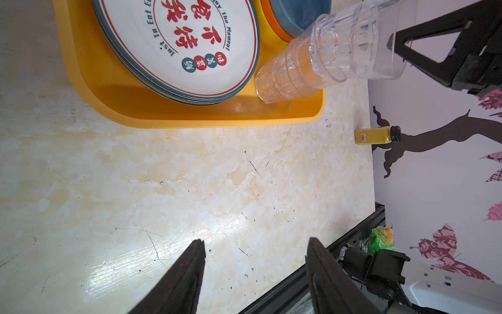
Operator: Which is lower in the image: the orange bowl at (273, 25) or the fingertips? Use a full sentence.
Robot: In the image, the fingertips appear lower than the orange bowl at (273, 25).
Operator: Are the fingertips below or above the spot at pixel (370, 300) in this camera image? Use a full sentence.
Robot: The fingertips appear above the spot at pixel (370, 300) in the camera image.
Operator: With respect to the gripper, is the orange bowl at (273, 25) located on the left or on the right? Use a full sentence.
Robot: The orange bowl is positioned to the gripper's right.
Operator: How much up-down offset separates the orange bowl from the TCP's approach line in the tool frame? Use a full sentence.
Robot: According to the wrist camera, the orange bowl sits relative to the claw's center line at 12.6 cm up.
